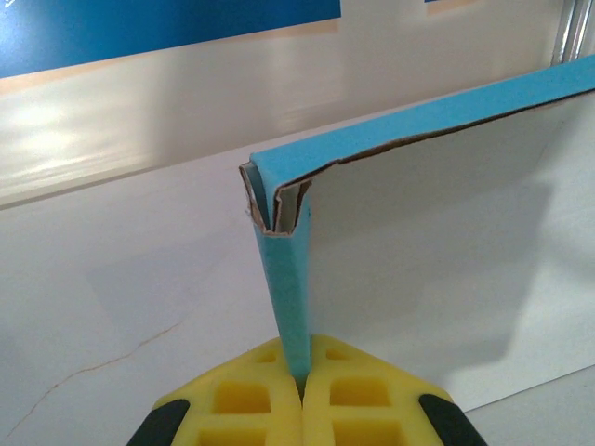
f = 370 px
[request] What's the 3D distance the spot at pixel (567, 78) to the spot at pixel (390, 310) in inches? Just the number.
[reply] 2.7
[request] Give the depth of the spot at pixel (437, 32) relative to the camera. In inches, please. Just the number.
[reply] 20.4
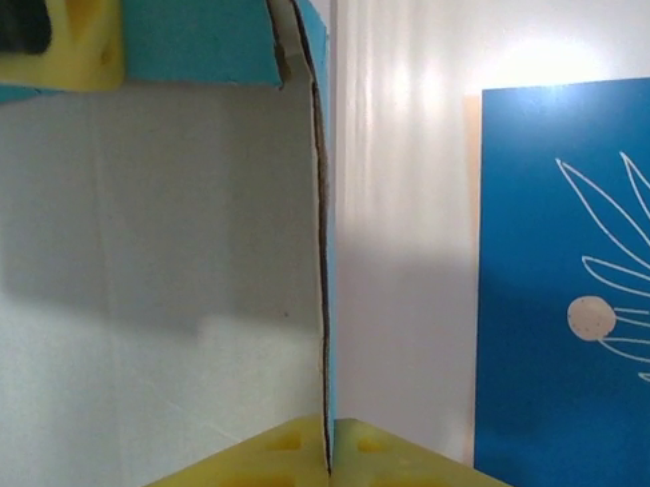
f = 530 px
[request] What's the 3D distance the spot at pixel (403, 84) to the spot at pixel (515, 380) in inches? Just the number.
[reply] 10.8
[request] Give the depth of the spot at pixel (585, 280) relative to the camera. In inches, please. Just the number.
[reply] 16.6
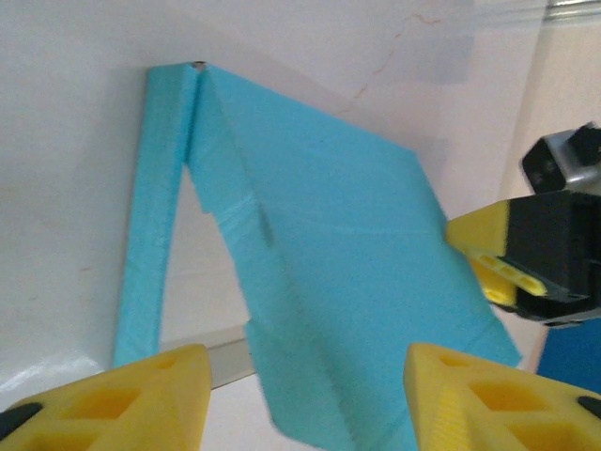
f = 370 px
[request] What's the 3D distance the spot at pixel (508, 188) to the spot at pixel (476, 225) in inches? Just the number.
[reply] 21.6
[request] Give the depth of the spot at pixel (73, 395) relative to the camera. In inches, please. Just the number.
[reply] 2.6
